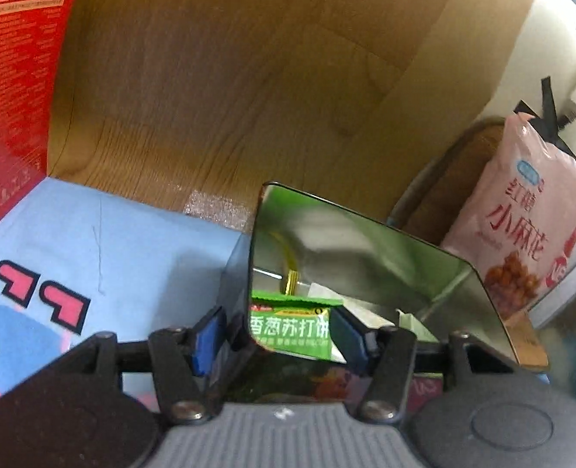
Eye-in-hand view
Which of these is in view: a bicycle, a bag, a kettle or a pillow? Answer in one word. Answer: Bag
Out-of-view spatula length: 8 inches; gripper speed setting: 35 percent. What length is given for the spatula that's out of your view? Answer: The spatula's length is given as 8 inches.
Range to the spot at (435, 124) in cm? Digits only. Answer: 26.3
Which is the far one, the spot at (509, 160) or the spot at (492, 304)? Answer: spot at (509, 160)
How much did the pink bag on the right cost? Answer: I can't tell from the photo.
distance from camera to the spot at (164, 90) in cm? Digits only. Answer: 23.0
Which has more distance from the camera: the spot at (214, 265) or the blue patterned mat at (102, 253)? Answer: spot at (214, 265)
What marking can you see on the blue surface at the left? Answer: It has red shapes with dark outlines on it.
